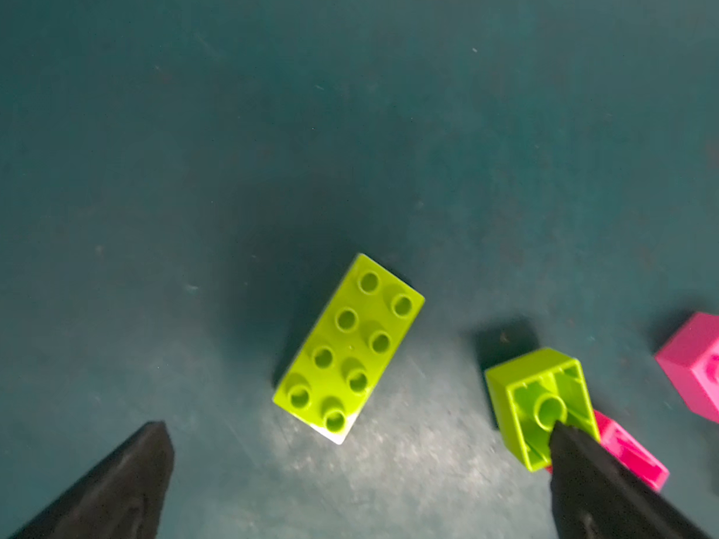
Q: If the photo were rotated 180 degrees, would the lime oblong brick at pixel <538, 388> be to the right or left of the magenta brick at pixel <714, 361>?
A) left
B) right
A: B
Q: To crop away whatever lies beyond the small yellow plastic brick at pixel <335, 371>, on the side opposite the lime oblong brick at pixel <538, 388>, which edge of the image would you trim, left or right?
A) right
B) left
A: B
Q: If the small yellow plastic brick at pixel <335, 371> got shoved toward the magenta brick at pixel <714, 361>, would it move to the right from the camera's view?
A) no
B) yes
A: B
